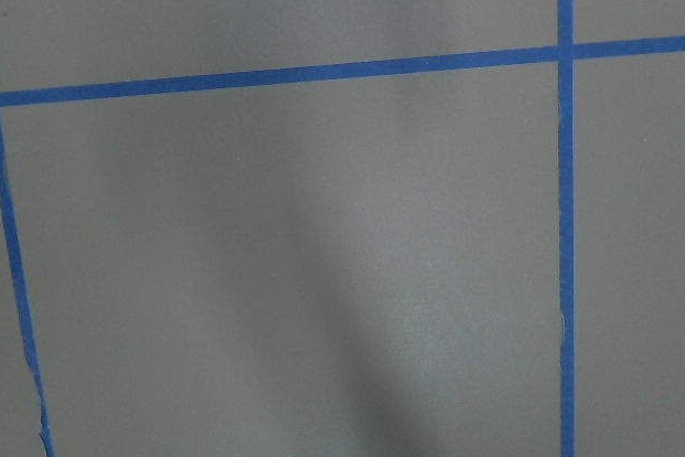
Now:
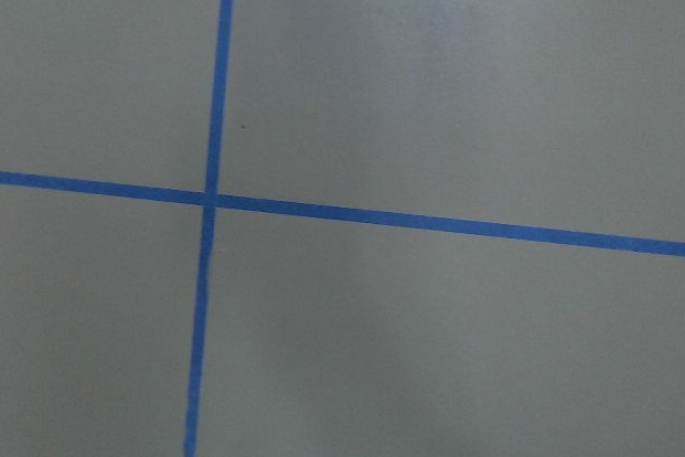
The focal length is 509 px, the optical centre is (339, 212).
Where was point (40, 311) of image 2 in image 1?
out of view
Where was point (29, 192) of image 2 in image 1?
out of view
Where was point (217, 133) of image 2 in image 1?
out of view
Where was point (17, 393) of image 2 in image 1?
out of view
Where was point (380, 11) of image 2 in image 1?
out of view
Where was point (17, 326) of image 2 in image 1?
out of view
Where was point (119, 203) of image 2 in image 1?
out of view
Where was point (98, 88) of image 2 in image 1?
out of view
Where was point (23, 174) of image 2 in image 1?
out of view
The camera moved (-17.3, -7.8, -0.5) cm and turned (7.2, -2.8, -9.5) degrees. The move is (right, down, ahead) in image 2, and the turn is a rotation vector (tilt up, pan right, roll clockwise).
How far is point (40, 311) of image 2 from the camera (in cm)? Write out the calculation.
In image 1: out of view, so can't triangulate
Estimated depth ≈ 41.1 cm
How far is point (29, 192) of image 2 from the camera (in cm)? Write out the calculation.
In image 1: out of view, so can't triangulate
Estimated depth ≈ 40.8 cm
